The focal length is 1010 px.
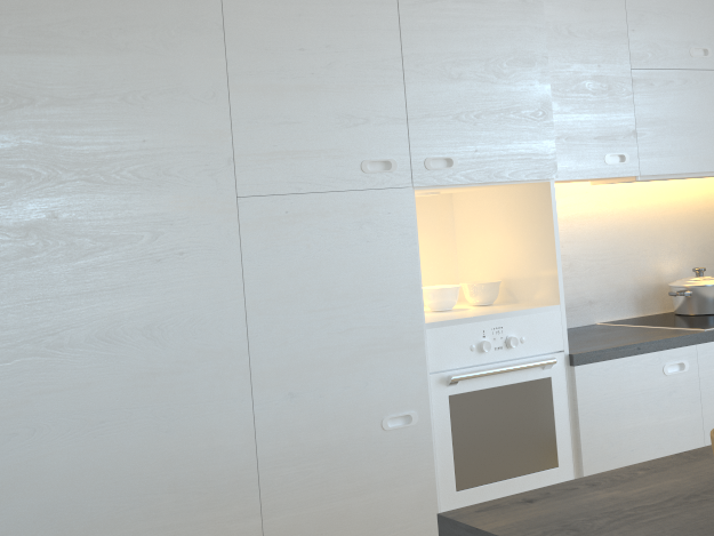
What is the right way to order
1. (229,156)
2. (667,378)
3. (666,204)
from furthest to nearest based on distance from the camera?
(666,204) > (667,378) > (229,156)

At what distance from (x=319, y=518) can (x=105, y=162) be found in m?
1.19

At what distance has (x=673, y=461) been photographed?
6.44 feet

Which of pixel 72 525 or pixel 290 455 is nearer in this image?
pixel 72 525

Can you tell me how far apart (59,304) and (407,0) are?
1.43m

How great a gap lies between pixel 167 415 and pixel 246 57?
3.36 ft

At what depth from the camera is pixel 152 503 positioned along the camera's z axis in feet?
8.91

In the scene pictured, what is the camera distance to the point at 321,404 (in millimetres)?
2982

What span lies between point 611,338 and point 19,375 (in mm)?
2208

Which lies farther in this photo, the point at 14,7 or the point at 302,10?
the point at 302,10

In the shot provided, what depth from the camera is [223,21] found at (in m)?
2.83

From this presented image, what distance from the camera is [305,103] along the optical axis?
9.71ft

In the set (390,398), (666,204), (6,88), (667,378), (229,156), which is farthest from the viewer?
(666,204)

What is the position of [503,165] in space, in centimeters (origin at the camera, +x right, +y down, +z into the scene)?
(48, -34, 334)

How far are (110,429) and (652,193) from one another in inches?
111

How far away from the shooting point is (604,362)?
11.7 feet

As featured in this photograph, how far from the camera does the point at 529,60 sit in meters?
3.40

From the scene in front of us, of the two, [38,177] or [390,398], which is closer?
[38,177]

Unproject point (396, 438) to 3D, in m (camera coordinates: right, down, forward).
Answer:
(0.12, 0.52, 3.12)

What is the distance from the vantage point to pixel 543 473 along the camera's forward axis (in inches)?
135

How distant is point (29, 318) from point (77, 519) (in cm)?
53

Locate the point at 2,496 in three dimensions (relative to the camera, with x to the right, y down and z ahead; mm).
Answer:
(-880, 567, 2516)

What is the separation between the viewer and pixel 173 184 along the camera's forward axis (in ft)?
9.01
